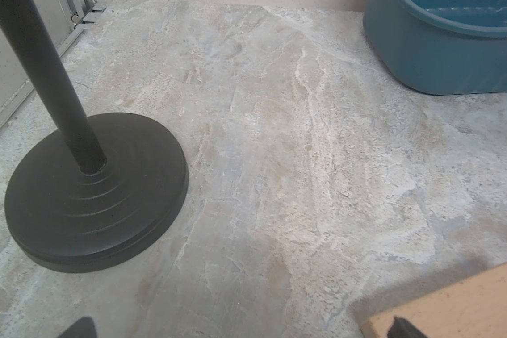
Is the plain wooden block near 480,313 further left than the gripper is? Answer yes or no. no
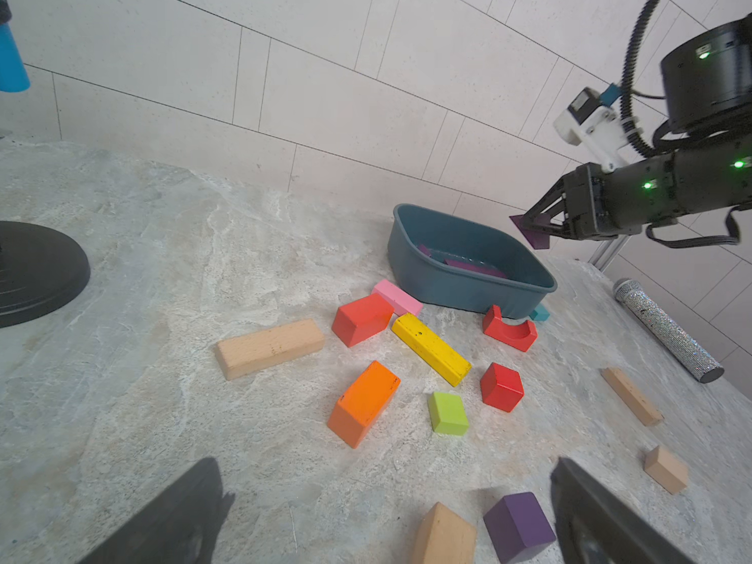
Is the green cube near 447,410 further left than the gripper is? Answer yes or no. no
